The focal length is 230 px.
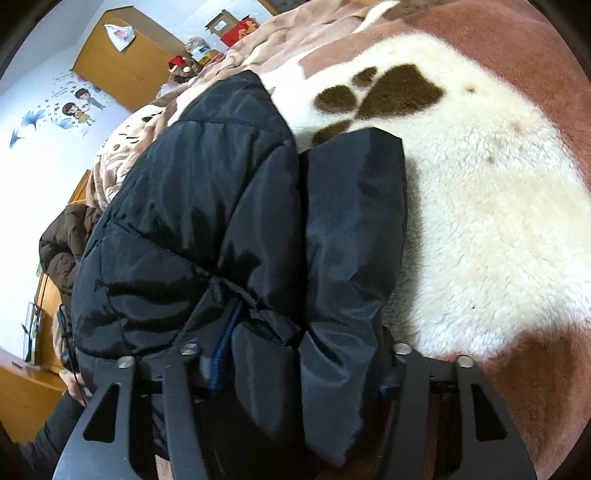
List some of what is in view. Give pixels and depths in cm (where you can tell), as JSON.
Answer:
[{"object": "blanket", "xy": [499, 203]}, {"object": "folded sleeve", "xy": [355, 222], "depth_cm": 8.1}, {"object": "brown jacket", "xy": [63, 244]}, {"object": "wooden wardrobe", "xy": [122, 63]}]

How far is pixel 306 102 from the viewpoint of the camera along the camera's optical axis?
0.195m

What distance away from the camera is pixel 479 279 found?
7.0 centimetres

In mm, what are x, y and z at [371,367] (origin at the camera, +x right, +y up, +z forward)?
(25, -38, 62)

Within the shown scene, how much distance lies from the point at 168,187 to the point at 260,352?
92 millimetres

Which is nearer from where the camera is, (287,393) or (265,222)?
(287,393)

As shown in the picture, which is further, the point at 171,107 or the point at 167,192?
the point at 171,107

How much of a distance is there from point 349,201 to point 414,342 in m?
0.068

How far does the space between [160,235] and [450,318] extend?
0.469 feet

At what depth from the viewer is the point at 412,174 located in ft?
0.340

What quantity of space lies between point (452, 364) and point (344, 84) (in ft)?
0.734

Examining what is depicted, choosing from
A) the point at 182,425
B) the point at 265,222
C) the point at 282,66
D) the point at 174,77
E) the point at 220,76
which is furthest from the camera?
the point at 174,77

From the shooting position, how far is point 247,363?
73 millimetres

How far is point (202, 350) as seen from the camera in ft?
0.243

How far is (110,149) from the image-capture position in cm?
56.7

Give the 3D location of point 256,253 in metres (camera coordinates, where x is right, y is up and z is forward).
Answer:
(-0.016, -0.002, 0.093)

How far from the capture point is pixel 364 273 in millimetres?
76

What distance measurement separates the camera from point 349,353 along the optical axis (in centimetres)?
6.8
